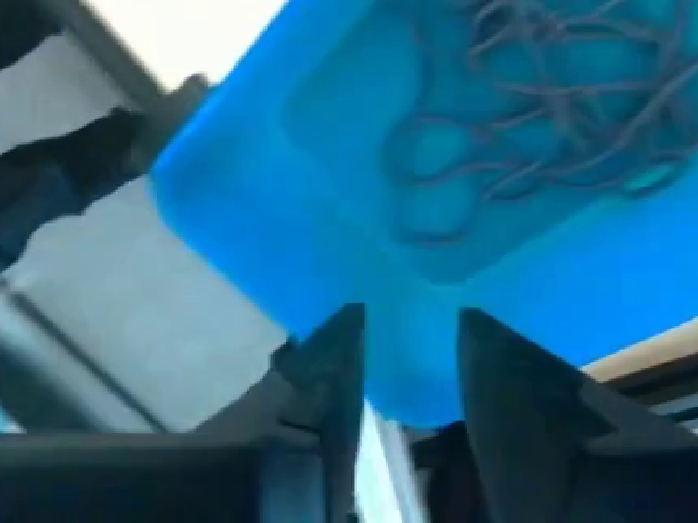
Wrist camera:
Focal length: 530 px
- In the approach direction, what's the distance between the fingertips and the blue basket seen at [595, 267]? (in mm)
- 63 millimetres
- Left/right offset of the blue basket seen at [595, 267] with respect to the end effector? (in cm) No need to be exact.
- Right 7 centimetres
